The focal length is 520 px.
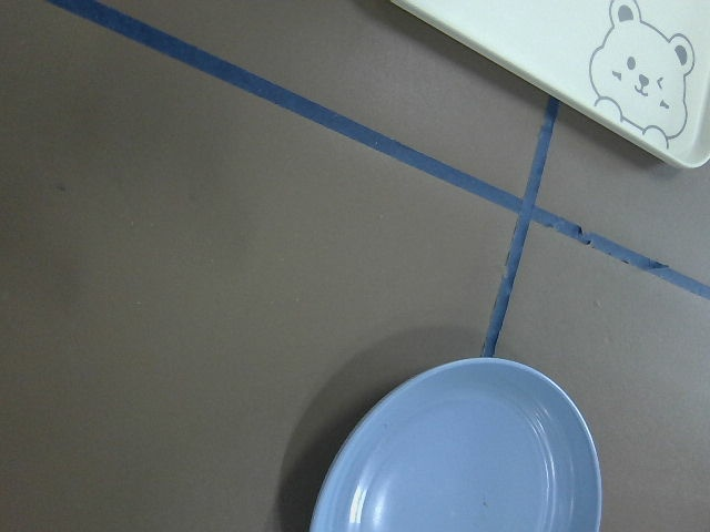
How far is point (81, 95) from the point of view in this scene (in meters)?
0.233

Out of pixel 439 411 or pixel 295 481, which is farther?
pixel 439 411

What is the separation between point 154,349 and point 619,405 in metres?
0.323

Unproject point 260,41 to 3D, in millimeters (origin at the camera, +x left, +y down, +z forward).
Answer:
(49, -117, 264)

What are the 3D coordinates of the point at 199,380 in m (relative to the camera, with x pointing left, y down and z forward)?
(0.078, 0.056, 0.259)

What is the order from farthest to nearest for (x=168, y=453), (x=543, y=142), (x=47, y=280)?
(x=543, y=142), (x=168, y=453), (x=47, y=280)

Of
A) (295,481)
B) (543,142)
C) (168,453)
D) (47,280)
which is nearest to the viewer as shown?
(47,280)

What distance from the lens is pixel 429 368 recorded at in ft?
1.024

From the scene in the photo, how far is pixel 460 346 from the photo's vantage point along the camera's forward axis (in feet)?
1.054

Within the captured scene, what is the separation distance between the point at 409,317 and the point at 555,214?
0.420 ft

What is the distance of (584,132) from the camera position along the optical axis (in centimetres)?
35.4

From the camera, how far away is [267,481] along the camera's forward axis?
27.4 centimetres

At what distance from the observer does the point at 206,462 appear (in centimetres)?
26.1

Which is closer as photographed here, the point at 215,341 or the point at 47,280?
the point at 47,280

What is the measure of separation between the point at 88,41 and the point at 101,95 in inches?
0.97

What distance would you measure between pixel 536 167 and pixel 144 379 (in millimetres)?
267

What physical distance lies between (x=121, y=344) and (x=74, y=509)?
7.8cm

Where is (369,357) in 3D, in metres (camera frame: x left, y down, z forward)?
(-0.008, 0.051, 0.297)

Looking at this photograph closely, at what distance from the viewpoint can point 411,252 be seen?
0.306 meters

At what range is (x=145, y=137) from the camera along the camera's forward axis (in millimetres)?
245

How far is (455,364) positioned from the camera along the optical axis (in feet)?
0.950

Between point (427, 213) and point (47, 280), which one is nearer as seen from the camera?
point (47, 280)

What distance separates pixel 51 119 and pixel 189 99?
6.1 cm
